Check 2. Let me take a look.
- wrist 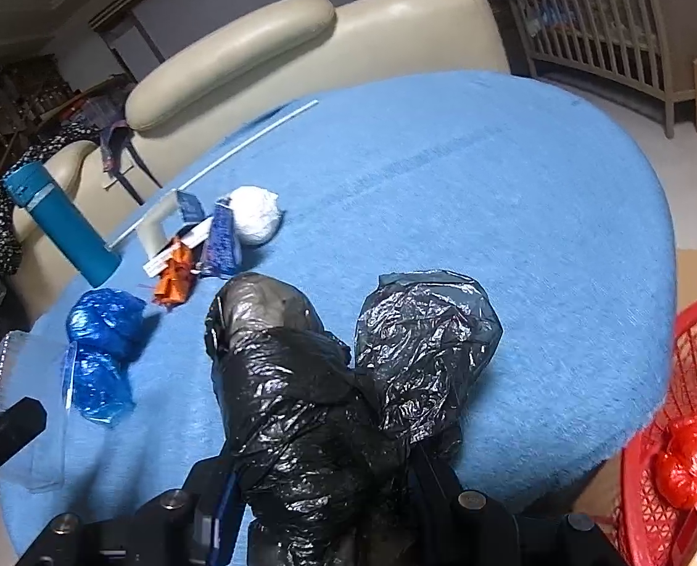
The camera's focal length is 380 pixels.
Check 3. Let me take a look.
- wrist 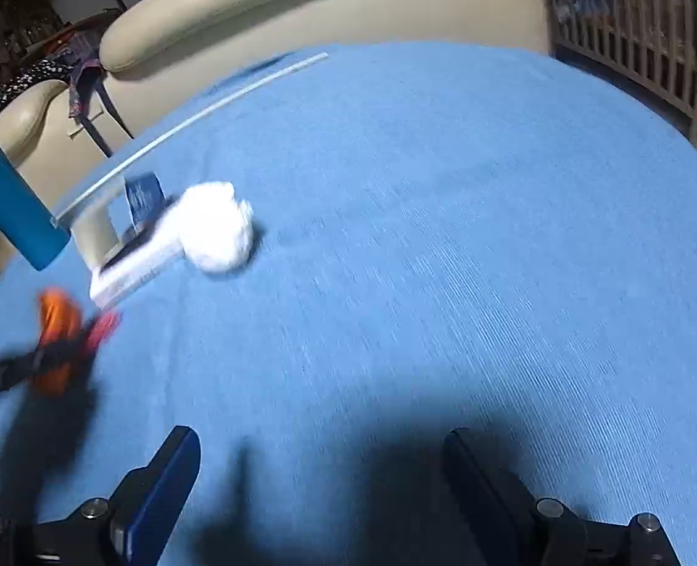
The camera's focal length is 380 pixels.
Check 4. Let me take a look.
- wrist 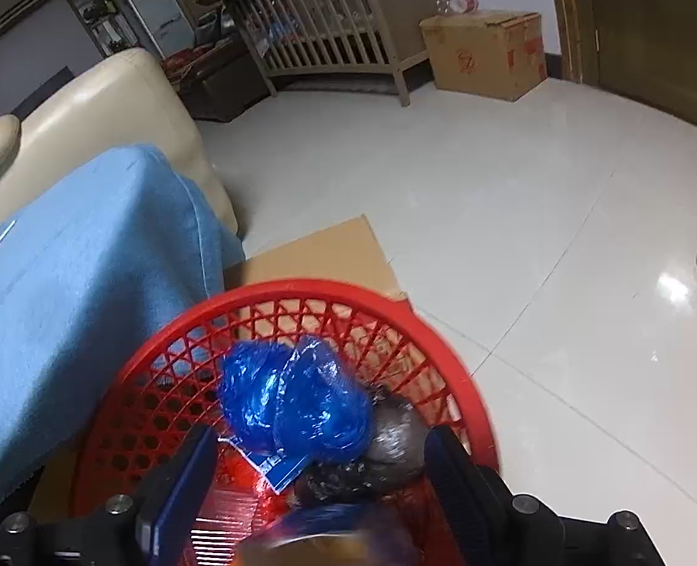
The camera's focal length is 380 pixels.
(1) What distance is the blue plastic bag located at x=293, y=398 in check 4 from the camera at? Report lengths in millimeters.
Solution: Approx. 186 mm.
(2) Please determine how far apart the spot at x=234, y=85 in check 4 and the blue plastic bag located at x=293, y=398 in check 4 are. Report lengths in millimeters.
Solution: Approx. 2689 mm.
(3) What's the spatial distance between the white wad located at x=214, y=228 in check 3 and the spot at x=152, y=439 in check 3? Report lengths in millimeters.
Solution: Approx. 119 mm.
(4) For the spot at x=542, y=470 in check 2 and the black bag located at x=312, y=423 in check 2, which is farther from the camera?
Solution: The spot at x=542, y=470 in check 2.
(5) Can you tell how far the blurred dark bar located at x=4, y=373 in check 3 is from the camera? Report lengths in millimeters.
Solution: Approx. 117 mm.
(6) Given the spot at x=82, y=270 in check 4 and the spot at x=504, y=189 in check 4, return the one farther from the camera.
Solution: The spot at x=504, y=189 in check 4.
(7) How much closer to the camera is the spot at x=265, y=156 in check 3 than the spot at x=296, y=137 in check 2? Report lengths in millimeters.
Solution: 238 mm.
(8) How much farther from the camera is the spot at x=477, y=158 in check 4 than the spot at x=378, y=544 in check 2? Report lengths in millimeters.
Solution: 1178 mm.
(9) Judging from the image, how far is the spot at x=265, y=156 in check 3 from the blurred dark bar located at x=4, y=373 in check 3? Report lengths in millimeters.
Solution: Approx. 274 mm.
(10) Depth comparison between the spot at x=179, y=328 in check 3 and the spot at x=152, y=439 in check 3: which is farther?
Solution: The spot at x=179, y=328 in check 3.
